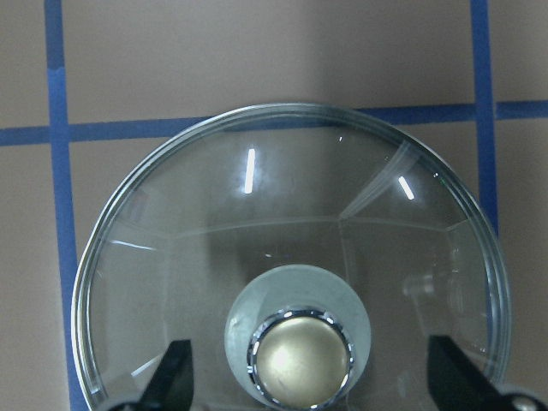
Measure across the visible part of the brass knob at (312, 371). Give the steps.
Real size ≈ 3.7 cm
Edges: (269, 330), (336, 394)
Size in the image = √((336 − 269)² + (394 − 330)²) = 93 px
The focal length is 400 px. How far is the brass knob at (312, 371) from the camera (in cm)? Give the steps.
Depth = focal length × real size / size in the image = 400 × 3.7 / 93 = 15.9 cm
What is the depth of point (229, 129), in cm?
21.9
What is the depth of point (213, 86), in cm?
22.0
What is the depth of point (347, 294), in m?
0.18
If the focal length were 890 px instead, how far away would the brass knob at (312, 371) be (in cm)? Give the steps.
Depth = focal length × real size / size in the image = 890 × 3.7 / 93 = 35.4 cm
